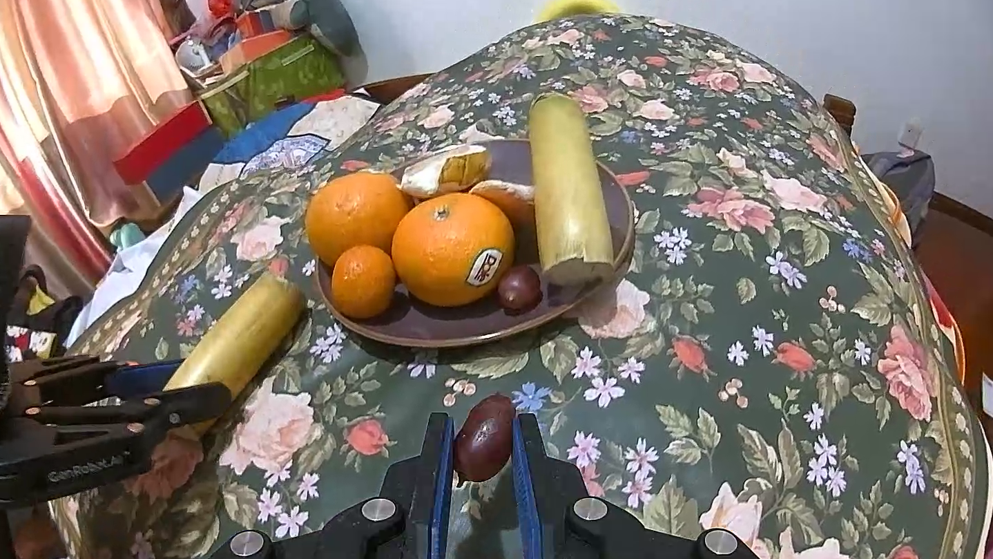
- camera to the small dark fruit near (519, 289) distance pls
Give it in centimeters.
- ~19.7 cm
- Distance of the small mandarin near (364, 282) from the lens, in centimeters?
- ~20.0 cm
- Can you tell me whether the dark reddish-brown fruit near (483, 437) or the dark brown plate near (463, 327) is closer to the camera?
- the dark reddish-brown fruit
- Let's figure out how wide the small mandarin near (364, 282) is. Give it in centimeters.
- ~3.3 cm
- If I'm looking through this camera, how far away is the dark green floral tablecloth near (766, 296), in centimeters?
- ~19.2 cm
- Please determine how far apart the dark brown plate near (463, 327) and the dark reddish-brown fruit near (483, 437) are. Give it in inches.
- ~3.9 in
